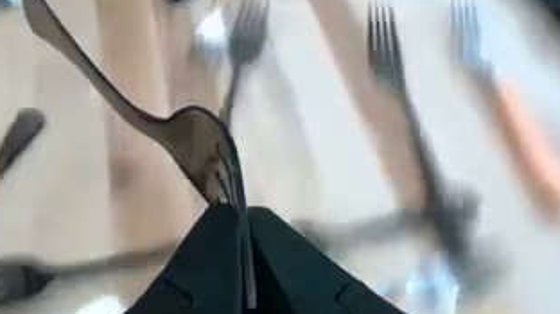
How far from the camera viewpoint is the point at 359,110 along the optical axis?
16.57 inches

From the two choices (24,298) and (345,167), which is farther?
(345,167)

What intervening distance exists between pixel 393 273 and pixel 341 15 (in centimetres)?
23.3

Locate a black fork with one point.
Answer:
[189,137]

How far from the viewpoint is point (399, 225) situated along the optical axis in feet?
1.202

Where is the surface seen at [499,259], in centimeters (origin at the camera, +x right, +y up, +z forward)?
(12.7, -6.0, 37.1)

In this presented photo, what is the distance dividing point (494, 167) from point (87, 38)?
0.293 m

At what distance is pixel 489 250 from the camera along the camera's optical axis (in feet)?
1.221

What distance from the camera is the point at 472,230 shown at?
1.243 feet

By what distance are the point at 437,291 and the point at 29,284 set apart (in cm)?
21.9

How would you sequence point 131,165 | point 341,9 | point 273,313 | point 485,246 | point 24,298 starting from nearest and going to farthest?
point 273,313 < point 24,298 < point 131,165 < point 485,246 < point 341,9

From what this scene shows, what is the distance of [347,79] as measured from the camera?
43.9 cm

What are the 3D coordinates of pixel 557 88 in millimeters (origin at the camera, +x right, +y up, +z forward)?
(213, 54, 494)

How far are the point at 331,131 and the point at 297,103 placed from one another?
1.23 inches

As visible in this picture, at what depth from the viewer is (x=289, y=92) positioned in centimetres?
41.5

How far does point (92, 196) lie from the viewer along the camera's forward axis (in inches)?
12.59

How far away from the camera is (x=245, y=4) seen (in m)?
0.464

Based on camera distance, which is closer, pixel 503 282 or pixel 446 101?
pixel 503 282
